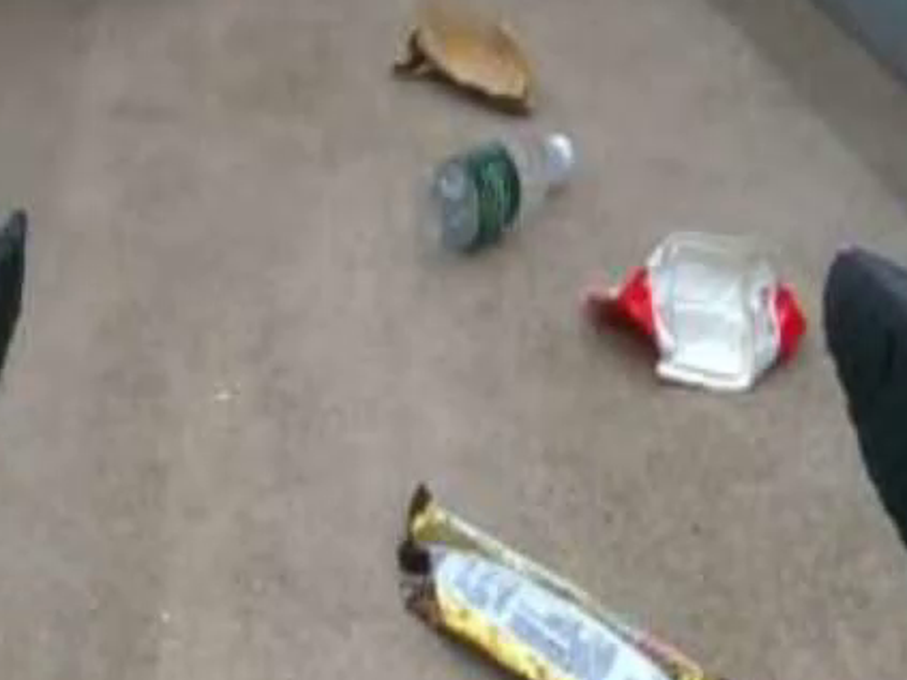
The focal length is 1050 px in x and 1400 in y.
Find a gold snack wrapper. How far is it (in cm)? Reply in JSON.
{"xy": [618, 676], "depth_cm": 56.5}
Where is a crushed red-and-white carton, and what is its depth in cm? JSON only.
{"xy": [719, 318], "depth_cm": 77.6}
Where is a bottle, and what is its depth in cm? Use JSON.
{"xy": [496, 183], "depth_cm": 90.7}
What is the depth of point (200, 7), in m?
1.45
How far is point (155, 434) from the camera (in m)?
0.77
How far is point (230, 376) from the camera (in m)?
0.81
